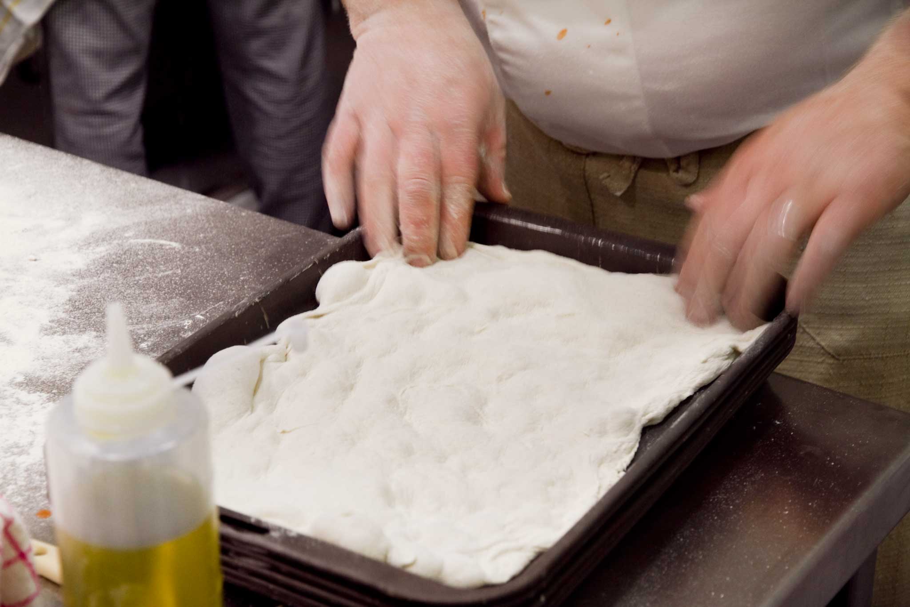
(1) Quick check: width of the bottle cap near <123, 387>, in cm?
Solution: Looks like 4 cm.
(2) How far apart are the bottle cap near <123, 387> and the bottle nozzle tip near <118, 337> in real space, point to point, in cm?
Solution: Roughly 2 cm.
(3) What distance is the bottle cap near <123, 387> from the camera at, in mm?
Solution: Maybe 633 mm.
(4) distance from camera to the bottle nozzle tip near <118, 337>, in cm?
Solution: Somewhere near 63 cm.
